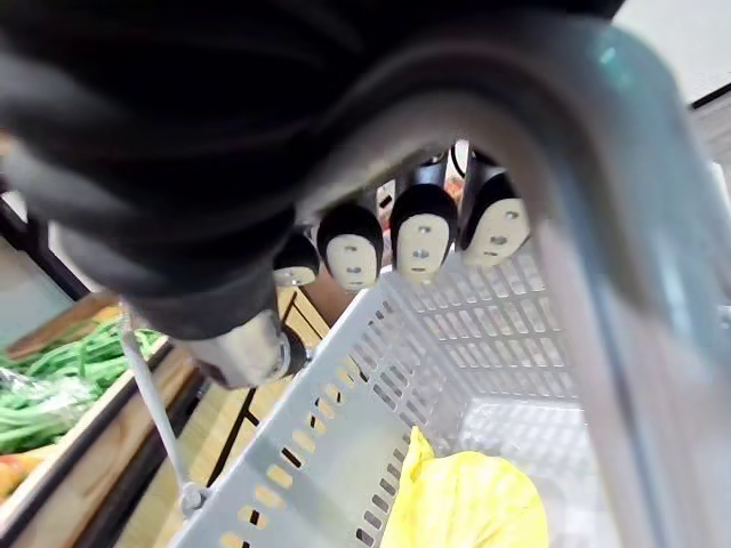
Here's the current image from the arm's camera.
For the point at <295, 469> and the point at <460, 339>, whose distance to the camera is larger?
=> point at <460, 339>
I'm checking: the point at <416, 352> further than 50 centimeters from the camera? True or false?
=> false
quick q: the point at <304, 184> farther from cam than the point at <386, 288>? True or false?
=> false
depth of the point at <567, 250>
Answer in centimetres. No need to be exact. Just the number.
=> 5
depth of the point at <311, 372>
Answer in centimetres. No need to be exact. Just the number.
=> 25
